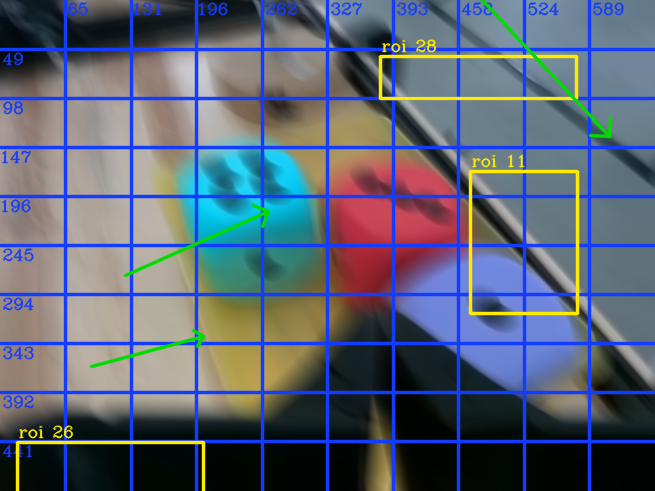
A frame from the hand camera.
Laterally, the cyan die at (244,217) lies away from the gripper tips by 2.6 in to the left.
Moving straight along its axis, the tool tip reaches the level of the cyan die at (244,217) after 6.4 in.
